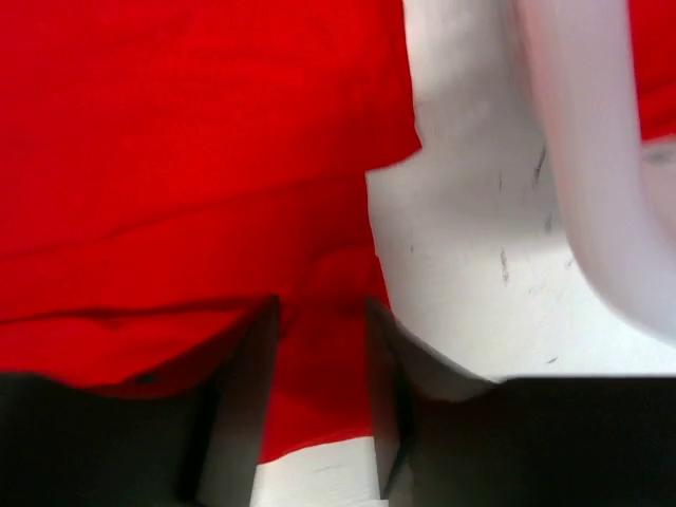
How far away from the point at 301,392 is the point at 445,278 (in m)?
0.086

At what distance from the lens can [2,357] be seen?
0.188m

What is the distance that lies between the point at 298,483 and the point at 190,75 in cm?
19.8

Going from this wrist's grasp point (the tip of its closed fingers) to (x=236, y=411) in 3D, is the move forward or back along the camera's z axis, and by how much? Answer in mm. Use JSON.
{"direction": "back", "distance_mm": 63}

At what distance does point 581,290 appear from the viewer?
0.604ft

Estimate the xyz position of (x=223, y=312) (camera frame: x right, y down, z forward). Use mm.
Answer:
(-51, 23, 183)

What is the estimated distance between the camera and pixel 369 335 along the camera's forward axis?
122 millimetres

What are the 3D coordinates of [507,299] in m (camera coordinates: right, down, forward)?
(0.076, 0.018, 0.184)

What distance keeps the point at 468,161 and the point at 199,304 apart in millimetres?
129

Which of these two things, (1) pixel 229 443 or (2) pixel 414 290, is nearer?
(1) pixel 229 443

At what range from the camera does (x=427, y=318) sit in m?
0.186

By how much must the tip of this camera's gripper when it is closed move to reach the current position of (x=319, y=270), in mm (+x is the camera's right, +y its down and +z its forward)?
(-2, -12, 28)

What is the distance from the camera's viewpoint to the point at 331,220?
17.1 centimetres

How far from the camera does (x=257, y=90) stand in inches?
6.04

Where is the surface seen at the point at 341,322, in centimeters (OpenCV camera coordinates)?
(0.1, 2.8, 18.5)

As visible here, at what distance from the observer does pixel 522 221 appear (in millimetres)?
173

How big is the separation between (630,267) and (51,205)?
7.59 inches

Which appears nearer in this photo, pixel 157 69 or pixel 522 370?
pixel 157 69

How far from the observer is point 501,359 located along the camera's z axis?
0.639 feet

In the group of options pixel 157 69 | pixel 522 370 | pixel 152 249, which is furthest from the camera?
pixel 522 370

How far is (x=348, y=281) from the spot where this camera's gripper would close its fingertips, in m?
0.032

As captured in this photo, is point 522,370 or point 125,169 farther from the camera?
point 522,370

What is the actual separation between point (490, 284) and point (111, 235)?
0.163 m

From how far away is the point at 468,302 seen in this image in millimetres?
184

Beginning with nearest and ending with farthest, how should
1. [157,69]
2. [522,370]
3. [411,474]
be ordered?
[411,474], [157,69], [522,370]

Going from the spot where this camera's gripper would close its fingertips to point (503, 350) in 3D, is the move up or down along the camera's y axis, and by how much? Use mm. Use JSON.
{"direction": "down", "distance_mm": 26}

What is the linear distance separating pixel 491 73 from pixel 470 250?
2.75 inches
